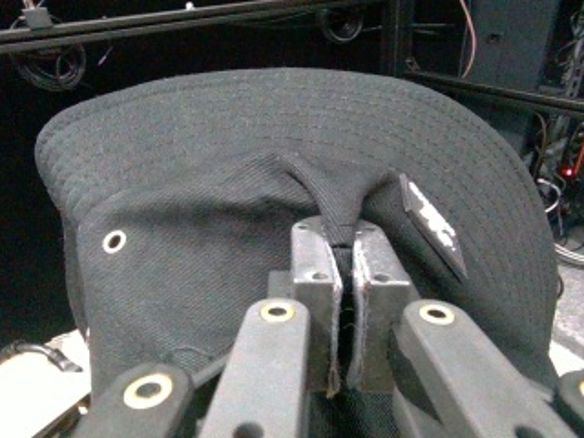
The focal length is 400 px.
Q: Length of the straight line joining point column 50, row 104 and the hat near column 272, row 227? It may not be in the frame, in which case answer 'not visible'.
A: about 1.061 meters
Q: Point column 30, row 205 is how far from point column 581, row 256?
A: about 1.971 meters
